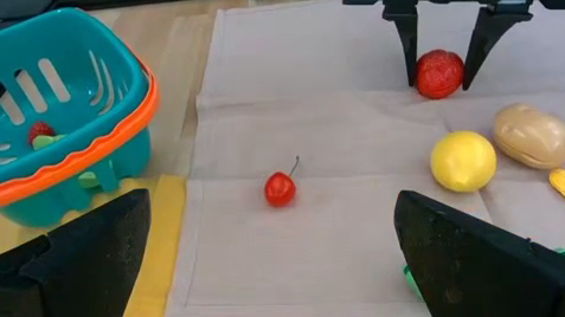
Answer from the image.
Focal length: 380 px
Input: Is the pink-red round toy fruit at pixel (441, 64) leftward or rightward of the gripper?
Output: Right for the pink-red round toy fruit at pixel (441, 64).
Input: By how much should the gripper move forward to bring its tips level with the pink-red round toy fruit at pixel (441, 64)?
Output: The pink-red round toy fruit at pixel (441, 64): 25.3 cm.
